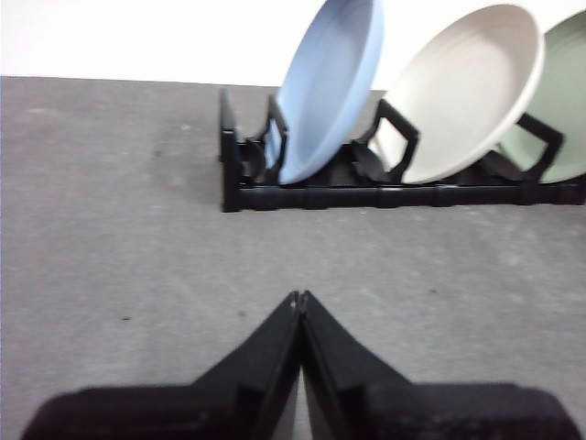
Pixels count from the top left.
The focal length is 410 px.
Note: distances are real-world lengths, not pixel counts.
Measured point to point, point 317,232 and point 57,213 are 0.22 m apart.
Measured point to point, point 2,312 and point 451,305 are 0.30 m apart.
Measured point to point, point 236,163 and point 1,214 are 0.20 m apart.
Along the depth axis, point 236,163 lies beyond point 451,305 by 0.06 m.
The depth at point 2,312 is 0.26 m.
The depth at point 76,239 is 0.33 m.
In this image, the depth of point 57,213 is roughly 0.35 m.
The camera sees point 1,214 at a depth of 0.34 m.
